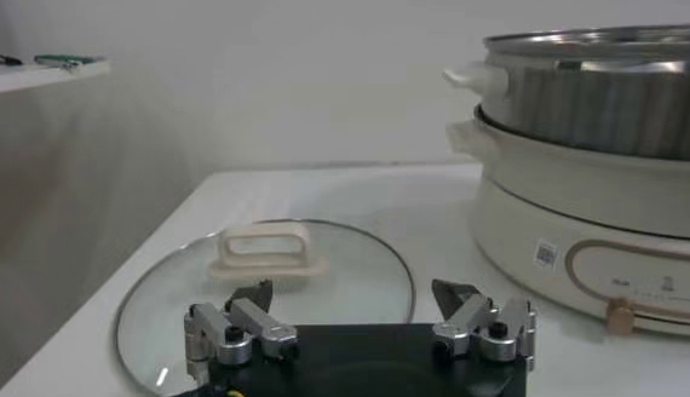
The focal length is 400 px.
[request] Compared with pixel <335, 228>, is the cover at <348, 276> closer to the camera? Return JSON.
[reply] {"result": true}
